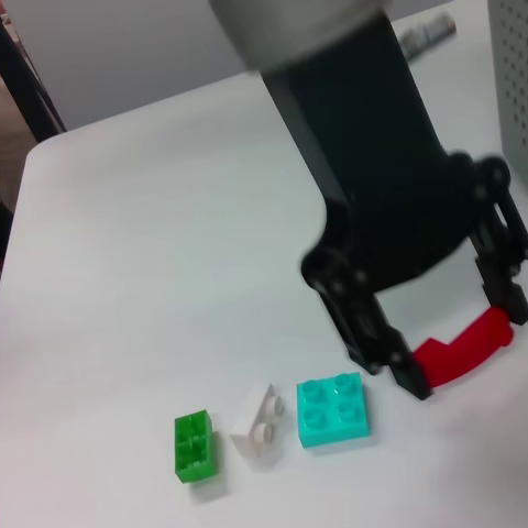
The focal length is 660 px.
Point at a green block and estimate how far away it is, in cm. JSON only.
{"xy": [195, 464], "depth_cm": 30.1}
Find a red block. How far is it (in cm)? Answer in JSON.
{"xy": [442, 362], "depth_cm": 28.5}
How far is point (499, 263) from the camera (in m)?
0.28
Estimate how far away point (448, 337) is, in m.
0.34
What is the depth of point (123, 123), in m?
0.65
